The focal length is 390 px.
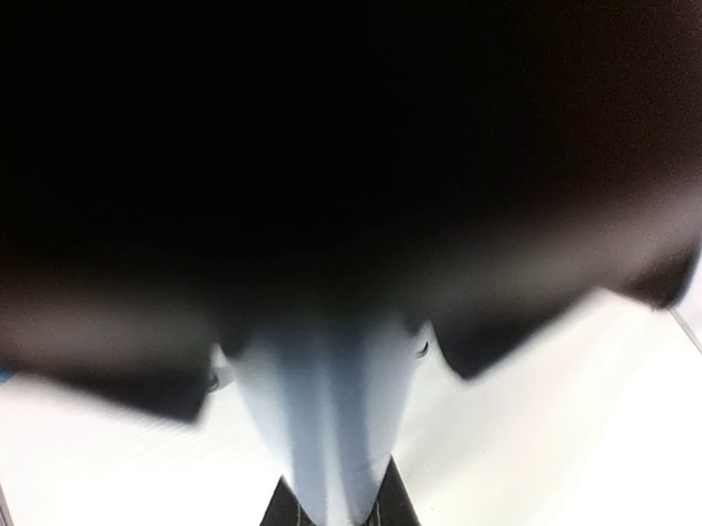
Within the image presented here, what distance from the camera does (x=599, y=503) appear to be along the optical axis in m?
0.25

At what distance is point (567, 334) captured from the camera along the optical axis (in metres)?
0.33

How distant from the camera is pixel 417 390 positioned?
0.30m

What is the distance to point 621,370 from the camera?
31.3cm

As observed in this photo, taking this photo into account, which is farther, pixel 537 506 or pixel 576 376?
pixel 576 376

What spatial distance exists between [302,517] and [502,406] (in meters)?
0.28

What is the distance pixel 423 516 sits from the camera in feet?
0.82

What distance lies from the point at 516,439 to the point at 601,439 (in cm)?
9.3

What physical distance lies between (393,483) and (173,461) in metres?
0.27

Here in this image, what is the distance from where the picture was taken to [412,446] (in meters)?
0.28

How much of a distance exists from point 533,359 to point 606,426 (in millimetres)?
103

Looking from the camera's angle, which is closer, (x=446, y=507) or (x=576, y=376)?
(x=446, y=507)

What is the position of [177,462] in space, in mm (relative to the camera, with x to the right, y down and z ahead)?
(-138, 160, 259)

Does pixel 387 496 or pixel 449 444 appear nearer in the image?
pixel 387 496

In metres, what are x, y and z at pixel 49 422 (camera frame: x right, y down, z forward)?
(-0.278, 0.148, 0.260)

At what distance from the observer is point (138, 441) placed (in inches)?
10.42

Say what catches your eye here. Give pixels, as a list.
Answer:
- tripod (329, 409)

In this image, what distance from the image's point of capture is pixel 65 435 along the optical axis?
258mm
